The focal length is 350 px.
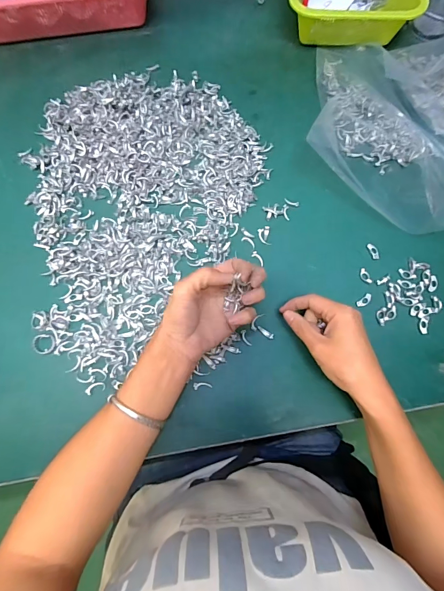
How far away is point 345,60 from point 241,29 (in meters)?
0.175

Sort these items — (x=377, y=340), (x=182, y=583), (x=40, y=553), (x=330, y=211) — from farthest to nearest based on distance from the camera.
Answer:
(x=330, y=211)
(x=377, y=340)
(x=40, y=553)
(x=182, y=583)

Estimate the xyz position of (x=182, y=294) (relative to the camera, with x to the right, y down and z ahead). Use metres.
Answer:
(-0.036, -0.002, 0.322)

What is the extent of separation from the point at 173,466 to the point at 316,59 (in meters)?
0.626

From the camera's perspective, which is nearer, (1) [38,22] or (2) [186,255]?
(2) [186,255]

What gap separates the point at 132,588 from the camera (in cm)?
21.9

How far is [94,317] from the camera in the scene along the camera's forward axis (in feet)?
1.377

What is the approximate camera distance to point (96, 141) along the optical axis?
46.3cm

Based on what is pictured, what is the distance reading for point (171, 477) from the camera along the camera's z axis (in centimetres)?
47.6

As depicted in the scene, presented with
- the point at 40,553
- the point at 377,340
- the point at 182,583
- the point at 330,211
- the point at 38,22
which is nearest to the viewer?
the point at 182,583

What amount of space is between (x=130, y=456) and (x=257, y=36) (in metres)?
0.613

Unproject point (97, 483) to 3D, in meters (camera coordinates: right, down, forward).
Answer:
(-0.107, 0.161, 0.320)

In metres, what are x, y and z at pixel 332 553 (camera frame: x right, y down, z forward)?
(0.066, 0.153, 0.223)

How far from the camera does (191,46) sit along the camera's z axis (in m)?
0.526

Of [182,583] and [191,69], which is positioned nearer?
[182,583]

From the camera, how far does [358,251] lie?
435 millimetres

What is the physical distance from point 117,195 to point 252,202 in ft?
0.588

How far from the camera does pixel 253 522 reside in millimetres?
262

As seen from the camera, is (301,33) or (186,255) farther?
(301,33)

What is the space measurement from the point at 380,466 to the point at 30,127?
60.0cm

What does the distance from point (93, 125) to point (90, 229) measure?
0.500 feet

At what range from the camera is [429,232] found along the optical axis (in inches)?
16.83

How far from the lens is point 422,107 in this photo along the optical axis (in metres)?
0.475
